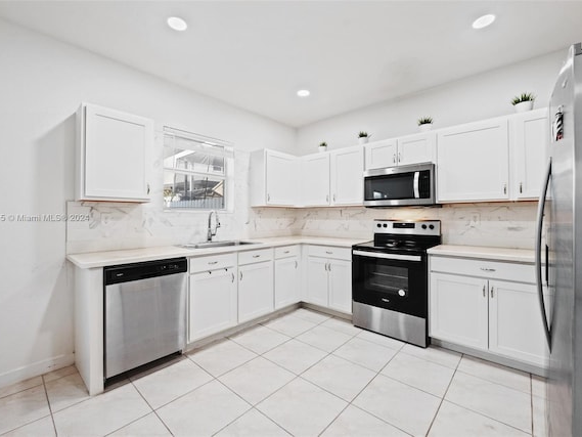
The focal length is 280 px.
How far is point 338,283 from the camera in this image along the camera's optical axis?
3.42m

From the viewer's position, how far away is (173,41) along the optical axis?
2.43m

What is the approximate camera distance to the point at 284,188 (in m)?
4.11

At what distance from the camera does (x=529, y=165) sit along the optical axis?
2516 millimetres

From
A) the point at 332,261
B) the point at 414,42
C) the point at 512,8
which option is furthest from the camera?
the point at 332,261

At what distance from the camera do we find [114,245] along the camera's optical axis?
266 cm

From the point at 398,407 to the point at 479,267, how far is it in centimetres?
137

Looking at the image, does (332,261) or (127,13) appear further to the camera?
(332,261)

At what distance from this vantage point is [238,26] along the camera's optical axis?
89.0 inches

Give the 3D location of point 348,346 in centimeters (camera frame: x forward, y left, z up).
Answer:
(277, -55, -124)

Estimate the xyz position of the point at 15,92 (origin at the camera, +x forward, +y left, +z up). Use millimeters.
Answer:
(2167, 2147, 981)

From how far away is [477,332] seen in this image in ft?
8.20

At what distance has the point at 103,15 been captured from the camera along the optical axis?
83.7 inches

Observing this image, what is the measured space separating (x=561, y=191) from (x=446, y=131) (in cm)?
214

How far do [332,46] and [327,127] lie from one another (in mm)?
1898

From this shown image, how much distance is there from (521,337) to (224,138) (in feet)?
12.0

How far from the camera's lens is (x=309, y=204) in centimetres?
416

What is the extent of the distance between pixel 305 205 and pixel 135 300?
2618mm

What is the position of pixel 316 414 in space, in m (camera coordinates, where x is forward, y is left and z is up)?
(1.82, -0.16, -1.26)

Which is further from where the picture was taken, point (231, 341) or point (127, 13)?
point (231, 341)

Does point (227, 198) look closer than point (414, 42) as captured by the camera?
No

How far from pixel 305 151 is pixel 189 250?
2809 mm

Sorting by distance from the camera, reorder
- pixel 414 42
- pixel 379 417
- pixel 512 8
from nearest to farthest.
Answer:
1. pixel 379 417
2. pixel 512 8
3. pixel 414 42
